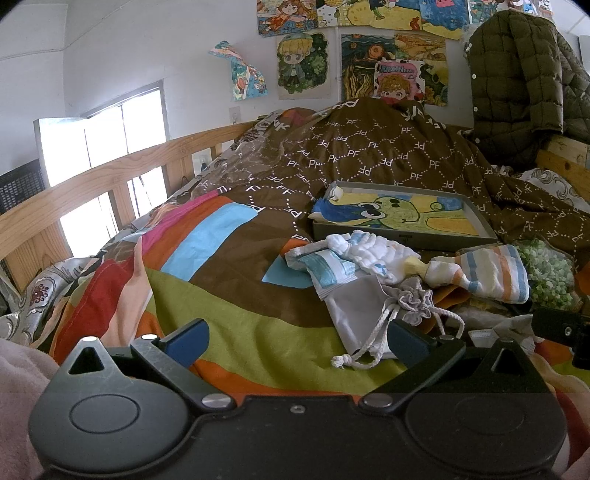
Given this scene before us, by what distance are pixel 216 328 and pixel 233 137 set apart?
0.891m

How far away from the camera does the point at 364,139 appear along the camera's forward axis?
0.792 metres

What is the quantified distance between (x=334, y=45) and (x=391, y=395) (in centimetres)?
146.1

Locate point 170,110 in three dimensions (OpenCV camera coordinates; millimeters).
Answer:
(-797, -899, 1411)

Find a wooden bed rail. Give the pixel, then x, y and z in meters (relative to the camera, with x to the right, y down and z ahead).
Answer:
[92,184], at (-0.395, -0.136, 0.408)

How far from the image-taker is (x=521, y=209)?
51.6cm

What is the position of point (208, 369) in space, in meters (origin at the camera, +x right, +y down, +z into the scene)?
(-0.085, 0.108, 0.237)

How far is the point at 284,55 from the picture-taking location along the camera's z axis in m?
1.132

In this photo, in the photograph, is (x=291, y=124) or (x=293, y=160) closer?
(x=293, y=160)

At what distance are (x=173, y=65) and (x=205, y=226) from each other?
60.37 inches

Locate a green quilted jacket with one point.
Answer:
[523,74]

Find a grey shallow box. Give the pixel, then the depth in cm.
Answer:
(402,216), 59.2 cm

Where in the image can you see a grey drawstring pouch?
[369,307]

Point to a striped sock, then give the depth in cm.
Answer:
(490, 273), 28.0 cm

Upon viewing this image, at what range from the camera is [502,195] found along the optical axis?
0.583m

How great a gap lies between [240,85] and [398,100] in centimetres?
81.5

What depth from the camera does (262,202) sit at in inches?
20.39

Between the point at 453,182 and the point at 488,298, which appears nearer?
the point at 488,298

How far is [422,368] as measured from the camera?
0.237 feet

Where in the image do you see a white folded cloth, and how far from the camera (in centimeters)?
(372, 254), 36.4 centimeters

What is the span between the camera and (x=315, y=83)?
1185 mm

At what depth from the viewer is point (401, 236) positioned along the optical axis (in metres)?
0.466
